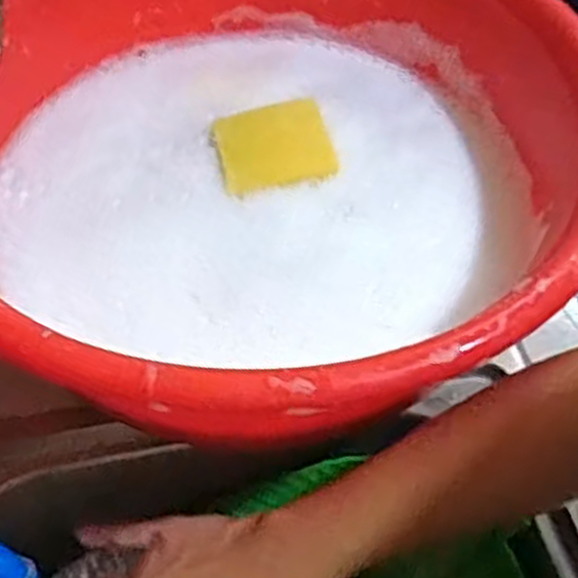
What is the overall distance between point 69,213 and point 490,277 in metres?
0.276

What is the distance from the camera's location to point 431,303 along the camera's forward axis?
494mm

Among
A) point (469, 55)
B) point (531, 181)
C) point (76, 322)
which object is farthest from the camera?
point (469, 55)

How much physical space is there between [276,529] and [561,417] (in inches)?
6.17

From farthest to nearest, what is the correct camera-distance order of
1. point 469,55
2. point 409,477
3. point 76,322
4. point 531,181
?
point 469,55 → point 531,181 → point 76,322 → point 409,477

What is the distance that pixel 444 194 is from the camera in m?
0.561

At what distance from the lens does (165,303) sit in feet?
1.631

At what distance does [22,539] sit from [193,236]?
209 mm

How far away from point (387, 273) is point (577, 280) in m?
0.144

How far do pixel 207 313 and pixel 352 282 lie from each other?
9.0cm

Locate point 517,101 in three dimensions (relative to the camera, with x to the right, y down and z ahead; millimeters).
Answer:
(157, -129, 558)

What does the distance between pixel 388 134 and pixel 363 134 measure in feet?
0.063

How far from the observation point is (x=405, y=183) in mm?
564

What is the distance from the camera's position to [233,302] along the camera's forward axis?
1.613 feet

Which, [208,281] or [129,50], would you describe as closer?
[208,281]

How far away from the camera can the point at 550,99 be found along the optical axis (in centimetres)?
51.7

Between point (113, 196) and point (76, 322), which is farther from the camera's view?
point (113, 196)

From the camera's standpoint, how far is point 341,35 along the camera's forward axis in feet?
2.152

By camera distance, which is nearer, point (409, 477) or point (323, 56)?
point (409, 477)

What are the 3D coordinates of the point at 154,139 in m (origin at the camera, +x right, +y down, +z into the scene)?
(-0.098, -0.108, 0.592)

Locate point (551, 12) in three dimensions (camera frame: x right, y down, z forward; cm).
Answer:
(17.1, -17.9, 52.3)

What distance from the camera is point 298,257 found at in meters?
0.514

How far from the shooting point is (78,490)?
0.495 m
